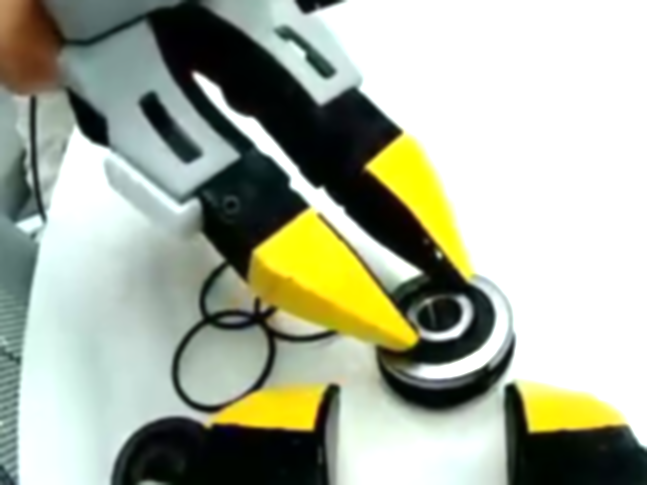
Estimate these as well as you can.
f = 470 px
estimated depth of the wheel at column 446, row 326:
12.8 cm
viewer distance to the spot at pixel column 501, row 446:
11.4 cm
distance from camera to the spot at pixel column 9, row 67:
14.0 cm
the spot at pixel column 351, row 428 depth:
13.4 cm
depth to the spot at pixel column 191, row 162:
11.8 cm
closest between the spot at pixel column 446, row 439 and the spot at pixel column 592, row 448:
The spot at pixel column 592, row 448
